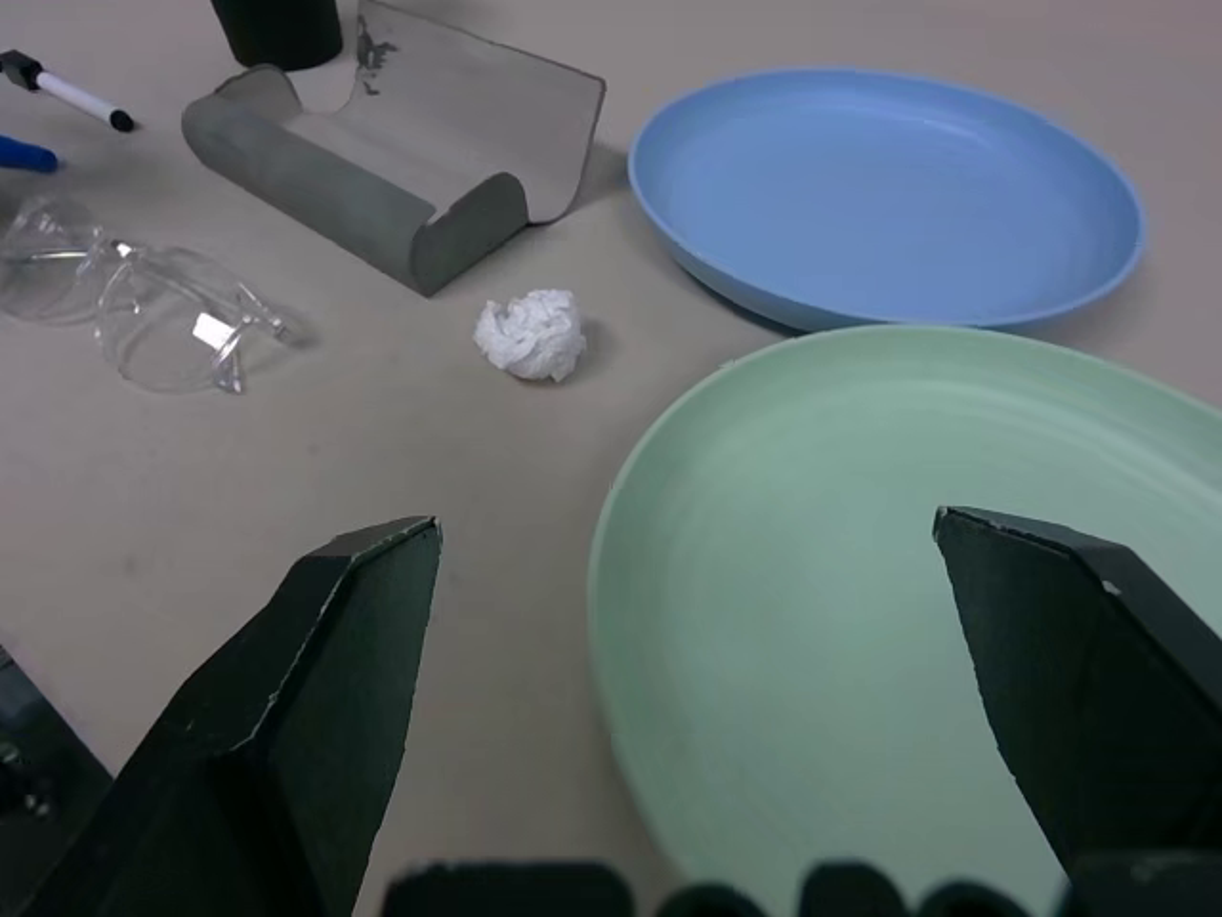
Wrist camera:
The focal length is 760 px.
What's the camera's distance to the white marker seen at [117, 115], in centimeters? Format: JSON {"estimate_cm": 35.4}
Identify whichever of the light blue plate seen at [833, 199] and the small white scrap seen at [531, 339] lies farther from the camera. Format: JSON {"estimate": "light blue plate"}
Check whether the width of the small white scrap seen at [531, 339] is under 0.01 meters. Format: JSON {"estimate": false}
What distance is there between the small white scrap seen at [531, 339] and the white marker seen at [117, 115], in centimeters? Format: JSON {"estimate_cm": 27.1}
